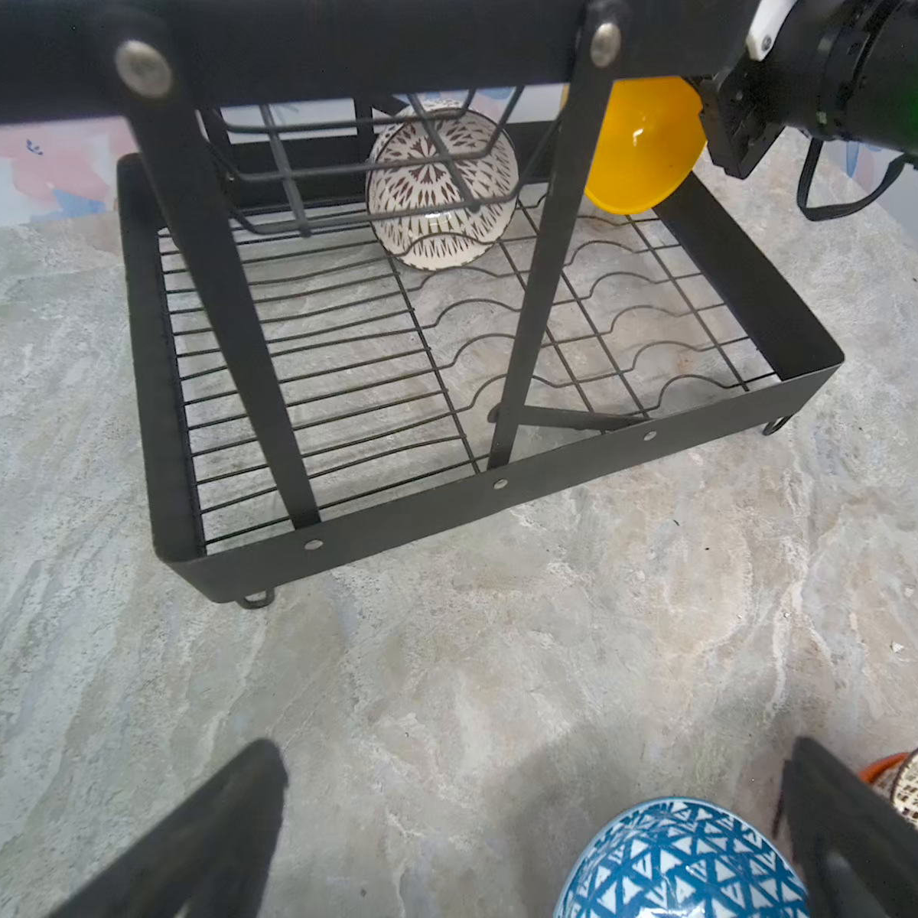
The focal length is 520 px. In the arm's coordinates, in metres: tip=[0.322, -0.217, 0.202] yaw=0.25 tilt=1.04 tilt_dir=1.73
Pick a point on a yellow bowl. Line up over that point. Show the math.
Yellow bowl: pixel (650, 141)
Where the gripper would land: (472, 801)
Gap right in the image: about 0.100 m
Gap up in the image: about 0.371 m
Image right, in the arm's axes = (cos(yaw), sin(yaw)) = (cos(0.25), sin(0.25)) = (0.969, 0.247)
Image up, in the arm's axes = (-sin(yaw), cos(yaw)) = (-0.247, 0.969)
Move = gap right * image right + gap up * image up = 0.100 * (0.969, 0.247) + 0.371 * (-0.247, 0.969) = (0.005, 0.384) m
New position = tip + move = (0.322, -0.217) + (0.005, 0.384) = (0.327, 0.167) m
Length of the move = sqrt(0.005^2 + 0.384^2) = 0.384 m
Already lined up (within 0.02 m)? 0.384 >= 0.02, so no
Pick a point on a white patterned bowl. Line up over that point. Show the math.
White patterned bowl: pixel (447, 237)
Where the gripper would land: (472, 801)
Gap right in the image: about -0.040 m
Gap up in the image: about 0.355 m
Image right, in the arm's axes = (cos(yaw), sin(yaw)) = (cos(0.25), sin(0.25)) = (0.969, 0.247)
Image up, in the arm's axes = (-sin(yaw), cos(yaw)) = (-0.247, 0.969)
Move = gap right * image right + gap up * image up = -0.040 * (0.969, 0.247) + 0.355 * (-0.247, 0.969) = (-0.126, 0.334) m
New position = tip + move = (0.322, -0.217) + (-0.126, 0.334) = (0.196, 0.117) m
Length of the move = sqrt((-0.126)^2 + 0.334^2) = 0.357 m
Already lined up (within 0.02 m)? 0.357 >= 0.02, so no
